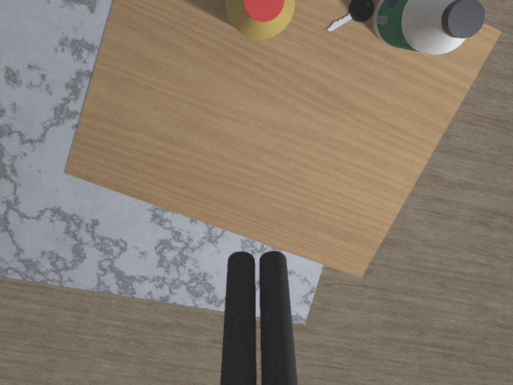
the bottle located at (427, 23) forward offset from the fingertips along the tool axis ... 33cm
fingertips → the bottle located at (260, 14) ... 28cm
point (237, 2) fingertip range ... 31cm
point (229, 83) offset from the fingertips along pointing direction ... 43cm
